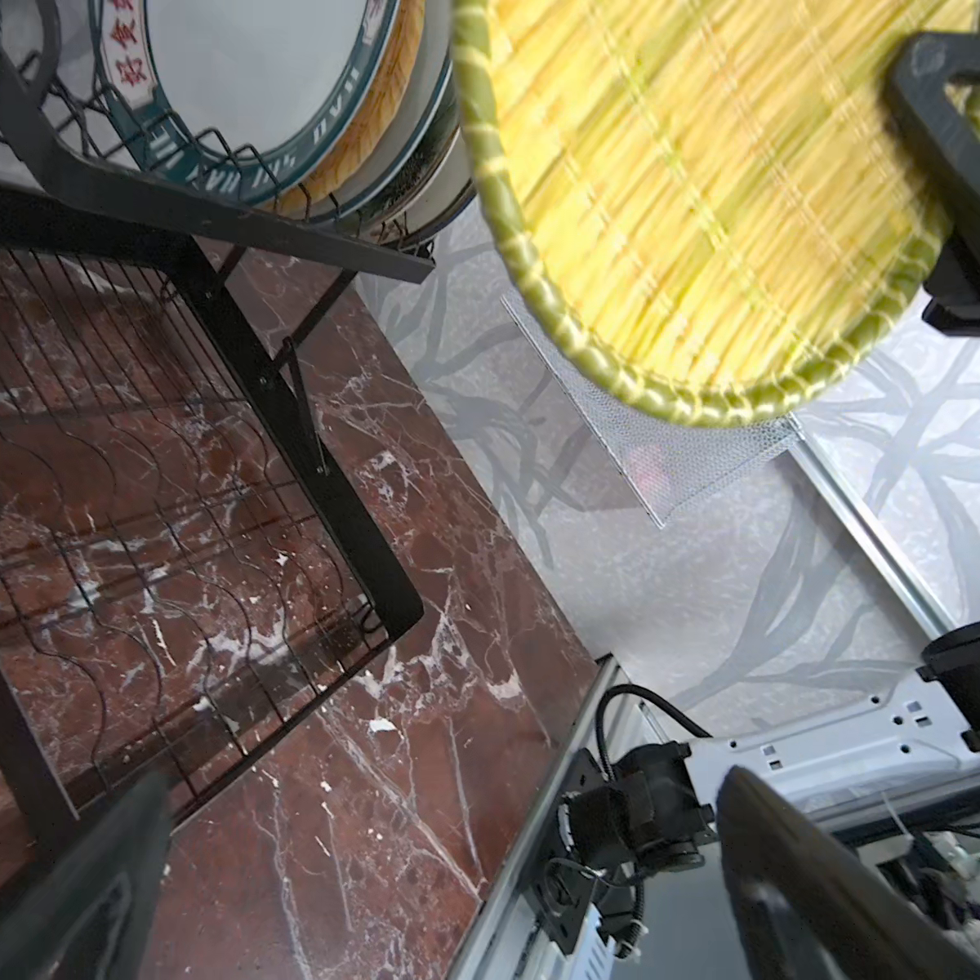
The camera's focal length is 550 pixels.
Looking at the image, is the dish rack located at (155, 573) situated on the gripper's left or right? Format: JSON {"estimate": "left"}
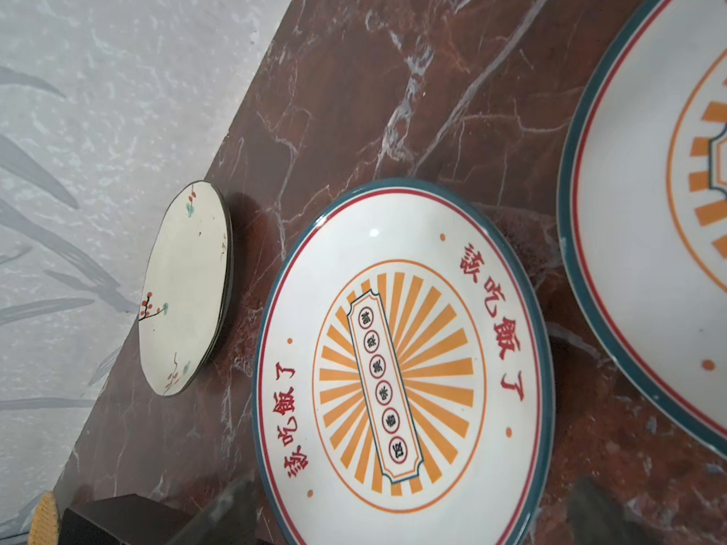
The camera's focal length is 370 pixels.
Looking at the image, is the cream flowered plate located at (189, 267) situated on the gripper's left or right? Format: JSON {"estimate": "left"}
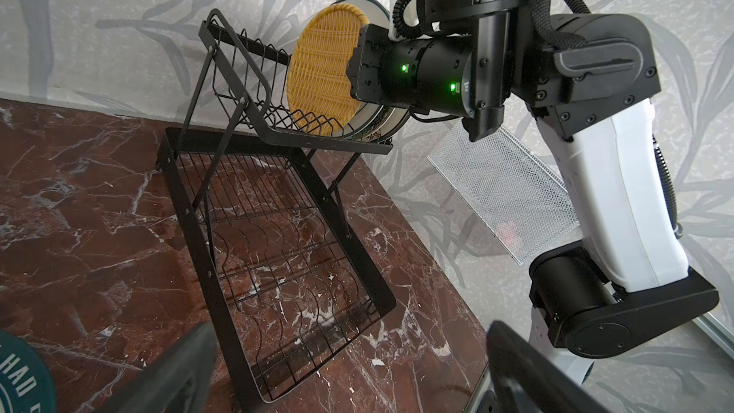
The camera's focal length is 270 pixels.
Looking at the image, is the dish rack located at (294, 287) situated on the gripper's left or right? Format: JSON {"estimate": "left"}
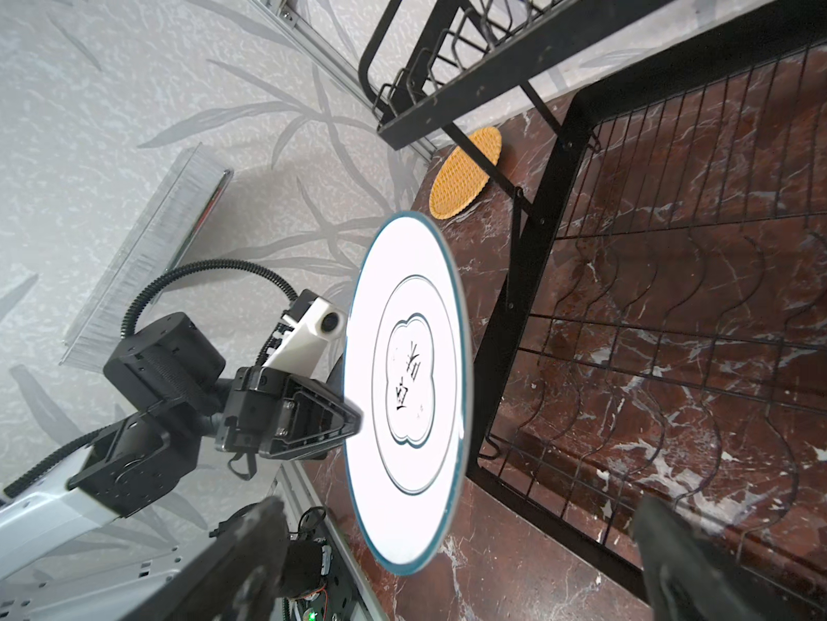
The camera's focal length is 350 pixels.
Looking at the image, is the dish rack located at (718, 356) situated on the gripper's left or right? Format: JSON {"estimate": "right"}
